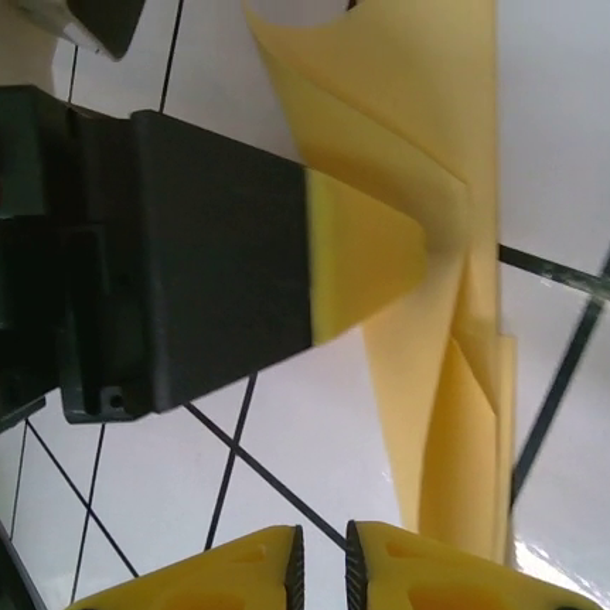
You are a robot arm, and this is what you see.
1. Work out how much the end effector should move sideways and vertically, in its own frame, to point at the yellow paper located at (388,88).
Right: 0.019 m, then up: 0.067 m.
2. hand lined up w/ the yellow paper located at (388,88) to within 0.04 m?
No.
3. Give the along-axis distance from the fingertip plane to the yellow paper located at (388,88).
Approximately 0.107 m.
